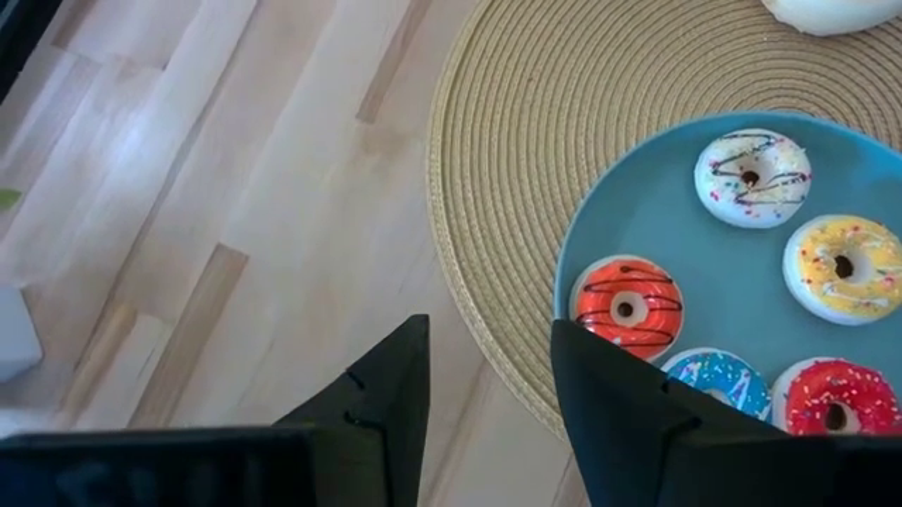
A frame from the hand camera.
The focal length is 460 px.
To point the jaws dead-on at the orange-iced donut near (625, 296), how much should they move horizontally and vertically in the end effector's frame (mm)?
right 66, down 31
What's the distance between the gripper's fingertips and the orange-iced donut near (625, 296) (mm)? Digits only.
117
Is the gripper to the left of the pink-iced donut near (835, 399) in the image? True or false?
true
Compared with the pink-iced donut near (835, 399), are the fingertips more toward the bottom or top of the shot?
top
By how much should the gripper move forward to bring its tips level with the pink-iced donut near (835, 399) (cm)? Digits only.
6.3
